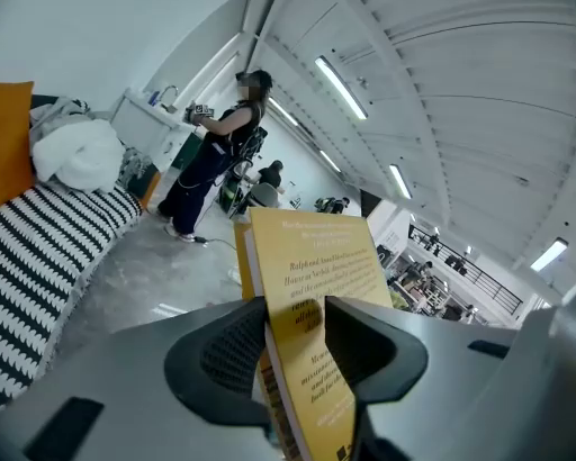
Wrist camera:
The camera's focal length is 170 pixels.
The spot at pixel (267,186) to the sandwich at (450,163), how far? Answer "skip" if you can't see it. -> skip
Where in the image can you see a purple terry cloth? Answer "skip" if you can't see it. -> skip
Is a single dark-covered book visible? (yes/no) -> no
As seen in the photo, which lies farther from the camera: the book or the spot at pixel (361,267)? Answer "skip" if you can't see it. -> the spot at pixel (361,267)
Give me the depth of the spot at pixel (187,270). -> 1.14 m
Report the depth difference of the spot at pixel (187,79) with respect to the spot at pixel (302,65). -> -0.82 m
